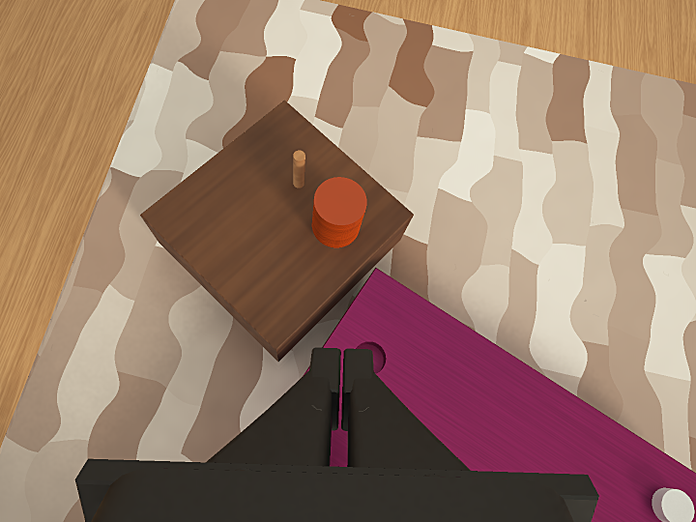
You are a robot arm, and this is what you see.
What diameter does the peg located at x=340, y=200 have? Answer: ~0.9 inches
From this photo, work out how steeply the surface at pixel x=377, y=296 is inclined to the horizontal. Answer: ~0°
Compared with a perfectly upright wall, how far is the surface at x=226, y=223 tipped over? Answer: ~90°
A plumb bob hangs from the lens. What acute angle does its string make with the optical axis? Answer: ~20°
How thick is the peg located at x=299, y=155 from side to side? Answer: ~0.2 inches
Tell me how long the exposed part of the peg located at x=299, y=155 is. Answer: ~1.0 inches
